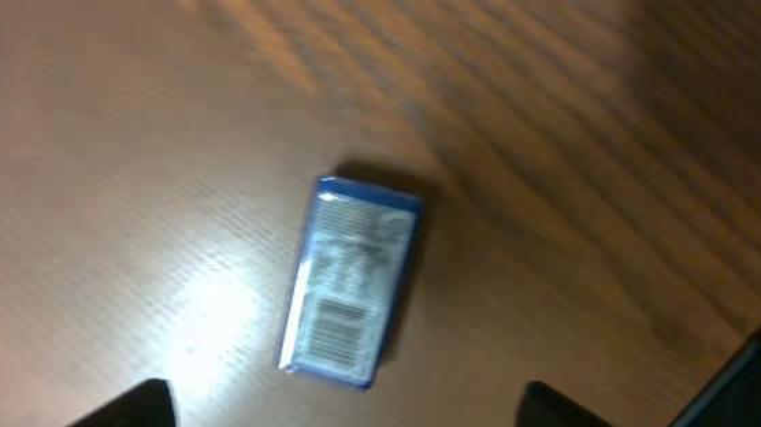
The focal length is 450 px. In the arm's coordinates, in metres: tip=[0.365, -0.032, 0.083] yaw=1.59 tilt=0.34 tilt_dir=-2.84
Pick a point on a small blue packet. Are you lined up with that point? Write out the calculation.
Small blue packet: pixel (363, 216)
Going straight down, the gripper lands at: (357, 310)
Error right in the picture ~ 0.002 m
Error up in the picture ~ 0.035 m
Picture right, in the arm's axes = (cos(yaw), sin(yaw)) = (cos(1.59), sin(1.59)) = (-0.019, 1.000)
Picture up, in the arm's axes = (-sin(yaw), cos(yaw)) = (-1.000, -0.019)
Move = error right * picture right + error up * picture up = 0.002 * (-0.019, 1.000) + 0.035 * (-1.000, -0.019) = (-0.035, 0.001) m
Goal = tip + move = (0.365, -0.032) + (-0.035, 0.001) = (0.330, -0.031) m
Length of the move = sqrt((-0.035)**2 + 0.001**2) = 0.035 m
Lined up (within 0.02 m)? 0.035 >= 0.02, so no
